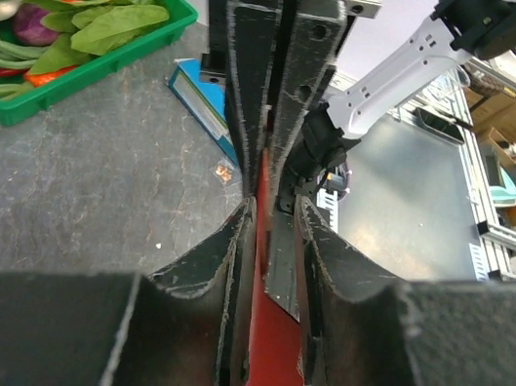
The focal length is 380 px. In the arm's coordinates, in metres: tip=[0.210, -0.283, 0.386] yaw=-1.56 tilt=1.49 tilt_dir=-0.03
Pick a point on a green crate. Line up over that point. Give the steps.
Green crate: at (12, 112)
Where the gripper would land: (135, 345)
Error right in the picture ≈ -0.196 m
Error up in the picture ≈ 0.228 m
Picture right, in the arm's axes = (cos(yaw), sin(yaw)) = (cos(-1.56), sin(-1.56)) = (0.011, -1.000)
Picture up, in the arm's axes = (-sin(yaw), cos(yaw)) = (1.000, 0.011)
Move = error right × picture right + error up × picture up = -0.196 × (0.011, -1.000) + 0.228 × (1.000, 0.011) = (0.226, 0.199) m
Target = tip + move = (0.210, -0.283) + (0.226, 0.199) = (0.436, -0.084) m
Distance to move = √(0.226² + 0.199²) = 0.301 m
Lined up to begin with (within 0.02 m)? 0.301 ≥ 0.02, so no
